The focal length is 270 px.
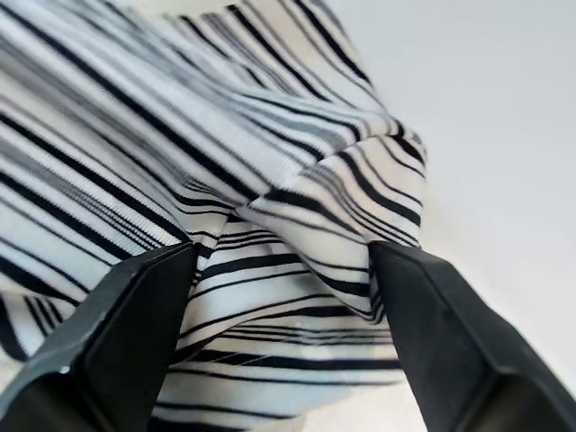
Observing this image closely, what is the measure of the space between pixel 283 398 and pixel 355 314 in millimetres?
37

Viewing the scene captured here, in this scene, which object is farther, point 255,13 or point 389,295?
point 255,13

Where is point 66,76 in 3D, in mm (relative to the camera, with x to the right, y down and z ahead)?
(-68, -48, 84)

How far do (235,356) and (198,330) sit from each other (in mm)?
15

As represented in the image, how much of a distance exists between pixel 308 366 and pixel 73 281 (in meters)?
0.080

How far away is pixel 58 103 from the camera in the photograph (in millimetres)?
83

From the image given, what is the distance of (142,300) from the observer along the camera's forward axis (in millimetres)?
66

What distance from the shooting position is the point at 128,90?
8.7 cm

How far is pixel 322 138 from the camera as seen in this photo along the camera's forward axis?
93mm

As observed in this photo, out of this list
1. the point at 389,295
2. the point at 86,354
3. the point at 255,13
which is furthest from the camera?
the point at 255,13

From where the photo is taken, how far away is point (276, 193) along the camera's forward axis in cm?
8.6

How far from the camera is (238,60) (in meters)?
0.113

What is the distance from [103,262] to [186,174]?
0.039 m

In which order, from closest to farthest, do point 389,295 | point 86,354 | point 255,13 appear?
1. point 86,354
2. point 389,295
3. point 255,13

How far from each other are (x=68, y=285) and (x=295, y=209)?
7.4 cm

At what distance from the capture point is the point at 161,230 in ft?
0.314

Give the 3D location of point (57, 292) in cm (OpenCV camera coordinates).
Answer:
(-6.9, 1.8, 8.2)

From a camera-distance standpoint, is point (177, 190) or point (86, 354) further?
point (177, 190)

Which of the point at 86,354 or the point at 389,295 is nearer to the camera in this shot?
the point at 86,354

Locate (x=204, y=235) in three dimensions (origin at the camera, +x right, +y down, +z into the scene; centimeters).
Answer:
(-2.9, 0.1, 9.7)

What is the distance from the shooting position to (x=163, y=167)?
9.2cm

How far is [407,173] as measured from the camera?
11.3cm

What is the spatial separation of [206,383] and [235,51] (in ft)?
0.416
